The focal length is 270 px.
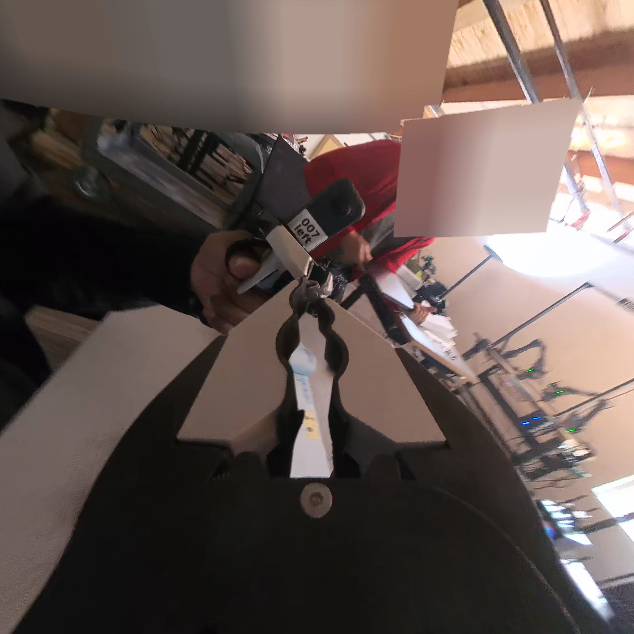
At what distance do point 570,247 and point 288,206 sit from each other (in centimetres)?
424.0

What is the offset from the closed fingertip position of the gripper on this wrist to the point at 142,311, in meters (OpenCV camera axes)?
(-0.259, 0.007, 0.245)

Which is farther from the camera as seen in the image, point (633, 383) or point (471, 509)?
point (633, 383)

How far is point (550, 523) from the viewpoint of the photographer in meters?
2.01

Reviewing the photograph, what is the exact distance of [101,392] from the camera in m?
0.29

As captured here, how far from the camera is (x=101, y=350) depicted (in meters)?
0.32

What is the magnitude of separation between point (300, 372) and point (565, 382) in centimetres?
394.0

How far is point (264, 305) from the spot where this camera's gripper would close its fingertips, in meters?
0.04

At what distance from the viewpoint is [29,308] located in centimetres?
29.9

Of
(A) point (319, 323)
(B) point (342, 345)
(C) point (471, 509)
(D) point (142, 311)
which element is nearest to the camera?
(C) point (471, 509)

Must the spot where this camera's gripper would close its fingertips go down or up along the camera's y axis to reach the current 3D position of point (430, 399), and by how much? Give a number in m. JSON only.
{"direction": "down", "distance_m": 0.038}

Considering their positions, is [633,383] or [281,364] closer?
[281,364]

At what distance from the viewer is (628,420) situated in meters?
2.66

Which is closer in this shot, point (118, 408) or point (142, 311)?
point (118, 408)

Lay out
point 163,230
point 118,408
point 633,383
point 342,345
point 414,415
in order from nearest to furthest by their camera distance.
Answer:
point 414,415 → point 342,345 → point 118,408 → point 163,230 → point 633,383

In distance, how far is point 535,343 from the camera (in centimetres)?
288.4

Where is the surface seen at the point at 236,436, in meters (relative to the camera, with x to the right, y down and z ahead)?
(-0.019, 0.029, 0.064)

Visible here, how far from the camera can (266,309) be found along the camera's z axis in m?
0.11

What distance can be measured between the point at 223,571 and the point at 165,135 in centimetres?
414.8

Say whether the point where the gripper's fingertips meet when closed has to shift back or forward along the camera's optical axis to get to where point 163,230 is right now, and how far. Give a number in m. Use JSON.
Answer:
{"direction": "forward", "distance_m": 0.164}

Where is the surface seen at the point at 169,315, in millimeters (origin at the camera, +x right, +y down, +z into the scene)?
(-235, -2, 426)

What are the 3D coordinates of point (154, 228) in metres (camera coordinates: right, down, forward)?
(-0.196, -0.107, 0.321)

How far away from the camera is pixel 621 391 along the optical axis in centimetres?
200.9

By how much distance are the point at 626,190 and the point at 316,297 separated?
485.8cm

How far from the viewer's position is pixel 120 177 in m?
1.60

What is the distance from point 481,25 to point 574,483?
5.30 m

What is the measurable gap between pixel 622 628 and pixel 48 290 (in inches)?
113.94
